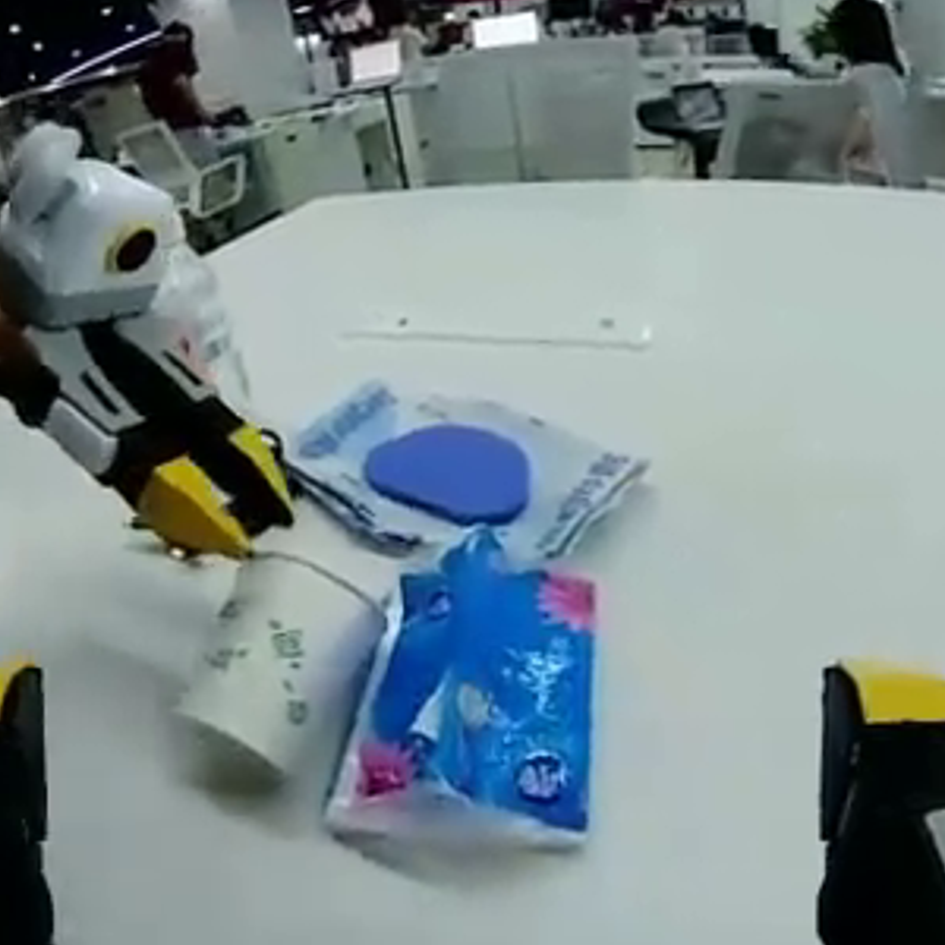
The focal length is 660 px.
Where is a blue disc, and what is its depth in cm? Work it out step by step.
Position in the image: (458, 474)
Edges: (366, 475), (527, 475)
Span in pixels = 527 - 366 = 161 px
True span: about 10.1 cm
Distance = focal length * true span / span in pixels = 660 * 10.1 / 161 = 41.4 cm
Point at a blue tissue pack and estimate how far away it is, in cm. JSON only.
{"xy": [470, 744], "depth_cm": 22.5}
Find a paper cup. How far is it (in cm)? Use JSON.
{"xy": [294, 634], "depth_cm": 25.3}
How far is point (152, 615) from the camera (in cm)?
34.9
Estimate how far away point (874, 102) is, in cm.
135.2
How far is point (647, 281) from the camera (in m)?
0.656
